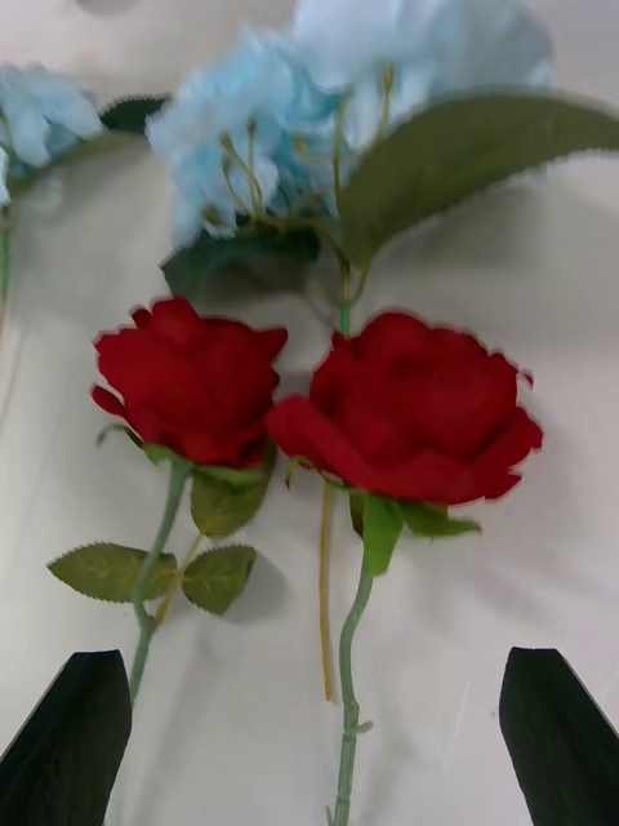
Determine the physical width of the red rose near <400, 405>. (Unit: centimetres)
Just about 7 cm.
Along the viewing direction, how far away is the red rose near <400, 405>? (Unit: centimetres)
About 16 cm.
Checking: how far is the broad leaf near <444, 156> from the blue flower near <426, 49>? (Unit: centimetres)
Roughly 4 cm.
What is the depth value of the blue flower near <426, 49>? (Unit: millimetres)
I'd say 171 mm.
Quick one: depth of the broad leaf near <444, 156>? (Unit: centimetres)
17 cm.
